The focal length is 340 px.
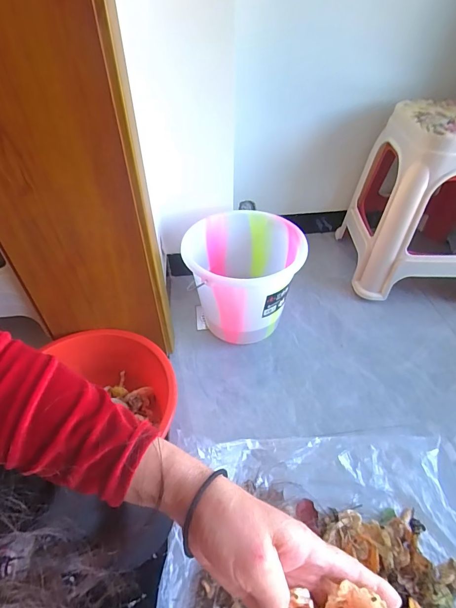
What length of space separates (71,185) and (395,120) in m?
0.878

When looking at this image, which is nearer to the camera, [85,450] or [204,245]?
[85,450]

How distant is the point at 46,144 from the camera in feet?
1.712

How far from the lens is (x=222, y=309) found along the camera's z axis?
0.824m

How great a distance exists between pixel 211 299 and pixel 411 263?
588 millimetres

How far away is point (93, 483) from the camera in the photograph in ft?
0.852

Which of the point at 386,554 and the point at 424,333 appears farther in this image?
the point at 424,333

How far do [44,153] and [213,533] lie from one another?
559 mm

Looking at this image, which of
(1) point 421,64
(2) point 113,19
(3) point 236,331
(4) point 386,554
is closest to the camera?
(2) point 113,19

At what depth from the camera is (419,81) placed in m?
1.299

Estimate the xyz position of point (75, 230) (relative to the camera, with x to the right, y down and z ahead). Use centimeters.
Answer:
(-27.9, -13.5, 63.0)

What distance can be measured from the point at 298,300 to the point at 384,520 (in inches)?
23.72

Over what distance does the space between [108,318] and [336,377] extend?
58.0 centimetres

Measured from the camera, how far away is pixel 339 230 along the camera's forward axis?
1298 mm

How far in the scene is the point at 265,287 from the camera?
77.0 cm

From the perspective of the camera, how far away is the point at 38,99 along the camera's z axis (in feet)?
1.565

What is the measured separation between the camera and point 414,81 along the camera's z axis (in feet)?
4.264

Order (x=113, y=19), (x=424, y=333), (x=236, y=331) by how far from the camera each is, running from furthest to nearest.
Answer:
(x=424, y=333)
(x=236, y=331)
(x=113, y=19)

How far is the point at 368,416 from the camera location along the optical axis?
79.7cm

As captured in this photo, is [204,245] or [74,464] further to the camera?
[204,245]

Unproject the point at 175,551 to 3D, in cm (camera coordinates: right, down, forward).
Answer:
(-8.8, 42.1, 58.5)

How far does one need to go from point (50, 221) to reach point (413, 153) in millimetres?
854

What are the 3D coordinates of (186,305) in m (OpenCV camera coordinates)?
(-0.130, 0.005, 1.073)
